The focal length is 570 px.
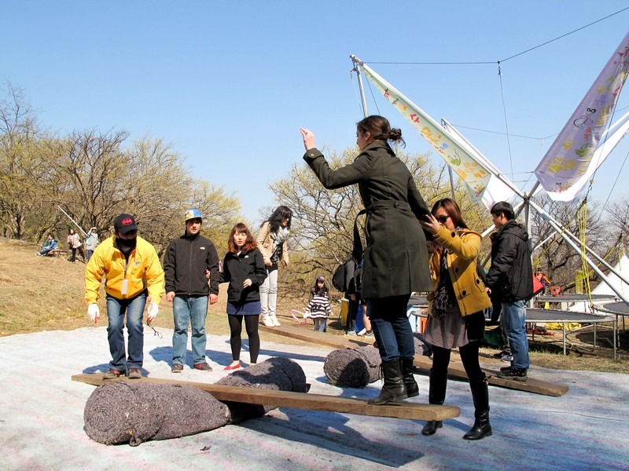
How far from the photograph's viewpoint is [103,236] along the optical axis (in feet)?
117

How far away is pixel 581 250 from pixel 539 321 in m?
2.23

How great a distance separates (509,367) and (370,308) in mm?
2999

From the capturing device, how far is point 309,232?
99.8 feet

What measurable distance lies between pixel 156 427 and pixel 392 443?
1.76 meters

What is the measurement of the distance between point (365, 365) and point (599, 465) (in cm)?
286

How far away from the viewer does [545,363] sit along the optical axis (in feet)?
27.4

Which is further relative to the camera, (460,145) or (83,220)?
(83,220)

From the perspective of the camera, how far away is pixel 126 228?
6.05 meters

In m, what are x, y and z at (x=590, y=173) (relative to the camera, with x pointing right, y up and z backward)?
(5.58, 1.25, -11.45)

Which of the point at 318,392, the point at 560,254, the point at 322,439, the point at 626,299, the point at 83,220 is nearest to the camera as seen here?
the point at 322,439

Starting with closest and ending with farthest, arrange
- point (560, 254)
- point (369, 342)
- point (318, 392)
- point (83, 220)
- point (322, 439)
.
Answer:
point (322, 439) < point (318, 392) < point (369, 342) < point (83, 220) < point (560, 254)

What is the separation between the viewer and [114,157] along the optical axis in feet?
112

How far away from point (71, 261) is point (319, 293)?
64.7ft

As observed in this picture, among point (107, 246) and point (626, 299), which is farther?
point (626, 299)

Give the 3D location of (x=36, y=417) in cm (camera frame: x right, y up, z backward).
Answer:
(-237, -155, -482)

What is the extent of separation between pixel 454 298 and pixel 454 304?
49 mm

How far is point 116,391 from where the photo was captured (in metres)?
4.34

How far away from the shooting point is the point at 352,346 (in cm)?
774

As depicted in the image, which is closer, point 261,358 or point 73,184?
point 261,358

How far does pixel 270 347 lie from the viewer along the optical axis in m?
9.57

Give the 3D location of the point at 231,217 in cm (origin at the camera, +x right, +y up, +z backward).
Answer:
(-631, 140, -4309)

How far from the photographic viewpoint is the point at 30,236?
4444 centimetres
